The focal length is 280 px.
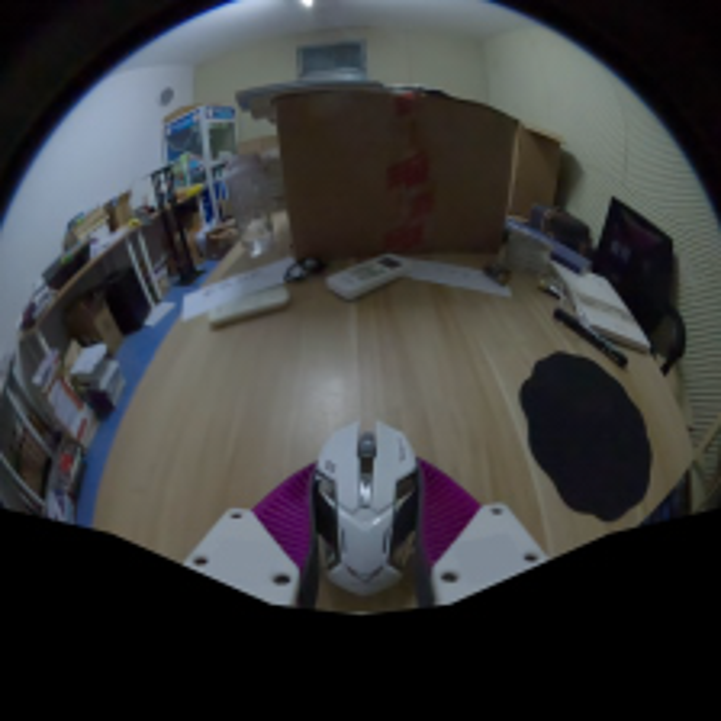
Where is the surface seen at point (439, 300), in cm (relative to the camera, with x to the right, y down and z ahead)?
(10.8, -8.1, 37.3)

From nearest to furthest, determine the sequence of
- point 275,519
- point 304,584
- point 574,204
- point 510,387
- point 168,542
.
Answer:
point 304,584
point 275,519
point 168,542
point 510,387
point 574,204

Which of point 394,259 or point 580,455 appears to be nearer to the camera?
point 580,455

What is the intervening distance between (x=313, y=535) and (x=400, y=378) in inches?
7.49

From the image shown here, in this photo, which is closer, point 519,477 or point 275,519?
point 275,519

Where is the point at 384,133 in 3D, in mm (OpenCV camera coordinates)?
(36, -345, 323)

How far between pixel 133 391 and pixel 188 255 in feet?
4.93

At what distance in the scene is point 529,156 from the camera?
130.7cm

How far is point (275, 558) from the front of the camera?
0.09m

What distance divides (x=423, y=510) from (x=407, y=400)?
0.14m

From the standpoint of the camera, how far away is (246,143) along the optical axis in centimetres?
233.8

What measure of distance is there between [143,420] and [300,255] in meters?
0.36

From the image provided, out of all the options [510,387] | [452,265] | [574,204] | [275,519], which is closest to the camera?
[275,519]

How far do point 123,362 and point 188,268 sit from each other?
1.14 metres

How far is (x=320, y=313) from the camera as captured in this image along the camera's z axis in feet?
1.18

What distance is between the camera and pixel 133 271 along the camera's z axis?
1.53 meters

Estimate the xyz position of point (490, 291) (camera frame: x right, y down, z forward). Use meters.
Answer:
(0.199, -0.105, 0.392)

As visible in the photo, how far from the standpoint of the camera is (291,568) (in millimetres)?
81

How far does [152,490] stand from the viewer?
0.598 feet

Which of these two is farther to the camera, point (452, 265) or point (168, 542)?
point (452, 265)

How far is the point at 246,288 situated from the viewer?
1.404 ft

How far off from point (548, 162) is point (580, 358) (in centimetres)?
207.9

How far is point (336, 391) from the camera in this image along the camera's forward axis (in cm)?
26.6
